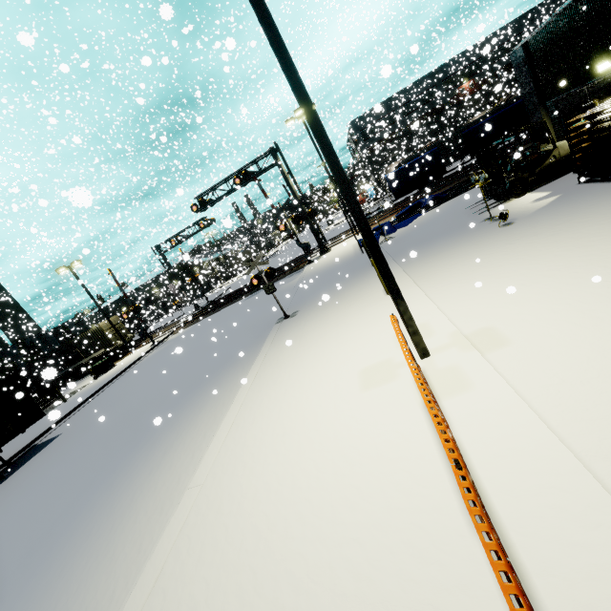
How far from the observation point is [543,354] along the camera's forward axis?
425 cm

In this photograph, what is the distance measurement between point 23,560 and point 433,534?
8748 mm

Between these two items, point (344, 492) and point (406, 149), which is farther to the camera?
point (406, 149)

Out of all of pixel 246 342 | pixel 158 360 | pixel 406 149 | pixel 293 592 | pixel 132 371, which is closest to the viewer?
pixel 293 592

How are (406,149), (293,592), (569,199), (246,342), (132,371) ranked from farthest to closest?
(406,149), (132,371), (246,342), (569,199), (293,592)

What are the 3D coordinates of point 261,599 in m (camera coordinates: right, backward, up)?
(-0.44, -3.06, -2.94)

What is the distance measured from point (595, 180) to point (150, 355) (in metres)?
27.5

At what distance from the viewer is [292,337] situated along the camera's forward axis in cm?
993

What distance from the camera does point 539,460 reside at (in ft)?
9.56

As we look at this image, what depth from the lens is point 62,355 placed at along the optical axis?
32594mm

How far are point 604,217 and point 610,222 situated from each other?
1.60 feet

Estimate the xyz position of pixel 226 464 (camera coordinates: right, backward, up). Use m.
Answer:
(-1.40, -5.44, -2.83)

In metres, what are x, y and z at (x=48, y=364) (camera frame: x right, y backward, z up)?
(-27.95, -33.19, -6.38)

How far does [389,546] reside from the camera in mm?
2902

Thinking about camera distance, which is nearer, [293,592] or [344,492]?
[293,592]

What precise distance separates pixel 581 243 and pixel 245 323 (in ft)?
46.9

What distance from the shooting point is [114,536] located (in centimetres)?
568

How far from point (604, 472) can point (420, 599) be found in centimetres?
196

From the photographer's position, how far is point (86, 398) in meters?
19.8

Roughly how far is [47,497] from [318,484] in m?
9.76

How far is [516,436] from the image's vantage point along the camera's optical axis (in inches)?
128

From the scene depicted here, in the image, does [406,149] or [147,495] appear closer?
[147,495]

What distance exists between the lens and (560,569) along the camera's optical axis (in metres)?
2.21
